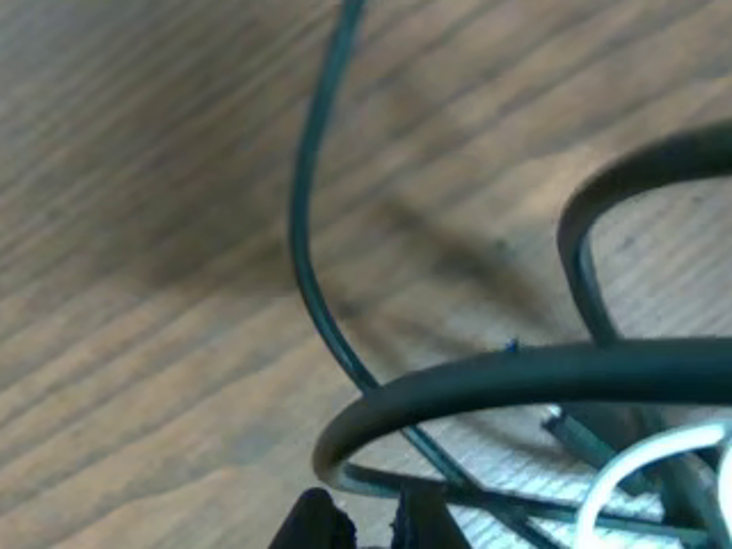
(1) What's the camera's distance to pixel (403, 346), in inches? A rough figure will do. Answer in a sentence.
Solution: From the lens, pixel (403, 346) is about 8 inches away.
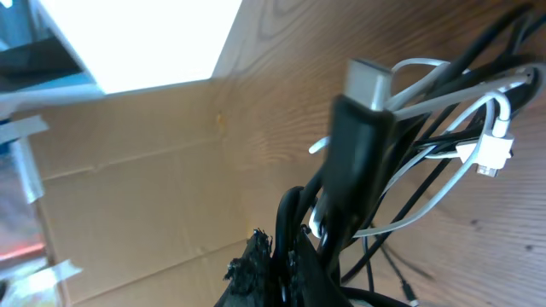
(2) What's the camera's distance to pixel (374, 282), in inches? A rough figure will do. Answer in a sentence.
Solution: From the lens, pixel (374, 282) is about 15 inches away.
